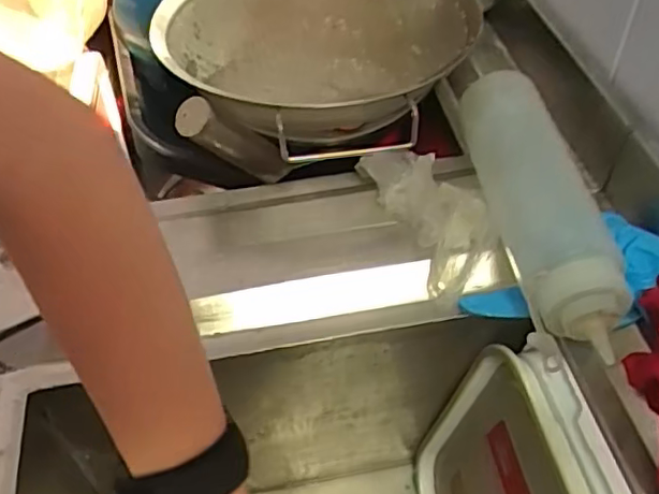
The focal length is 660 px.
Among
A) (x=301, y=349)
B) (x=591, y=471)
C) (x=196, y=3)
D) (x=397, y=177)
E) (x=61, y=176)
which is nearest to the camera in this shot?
(x=61, y=176)

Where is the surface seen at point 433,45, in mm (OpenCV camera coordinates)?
(97, -189, 623)

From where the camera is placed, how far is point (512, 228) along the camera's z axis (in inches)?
19.13

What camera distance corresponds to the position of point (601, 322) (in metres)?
0.41

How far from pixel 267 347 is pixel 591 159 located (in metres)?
0.32

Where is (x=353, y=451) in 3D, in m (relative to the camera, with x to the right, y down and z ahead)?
(0.023, 0.193, 0.625)

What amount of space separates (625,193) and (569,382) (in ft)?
0.58

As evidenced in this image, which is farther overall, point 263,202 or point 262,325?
point 263,202

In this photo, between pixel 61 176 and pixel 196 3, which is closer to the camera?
pixel 61 176

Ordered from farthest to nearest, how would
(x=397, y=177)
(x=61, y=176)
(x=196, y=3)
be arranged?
(x=196, y=3) → (x=397, y=177) → (x=61, y=176)

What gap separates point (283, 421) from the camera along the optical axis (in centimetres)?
55.3

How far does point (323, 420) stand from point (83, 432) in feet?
0.64

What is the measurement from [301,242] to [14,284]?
21.4cm

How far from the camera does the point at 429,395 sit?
577mm

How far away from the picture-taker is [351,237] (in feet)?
1.68

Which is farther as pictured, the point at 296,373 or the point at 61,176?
the point at 296,373

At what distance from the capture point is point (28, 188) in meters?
0.25

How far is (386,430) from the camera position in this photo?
61.0 centimetres

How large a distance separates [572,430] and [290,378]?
0.666 ft

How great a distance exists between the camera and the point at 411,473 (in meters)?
0.66

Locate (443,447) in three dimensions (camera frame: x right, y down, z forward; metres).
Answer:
(0.106, 0.185, 0.611)

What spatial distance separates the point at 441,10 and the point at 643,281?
313 mm

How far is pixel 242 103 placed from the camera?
1.607 feet
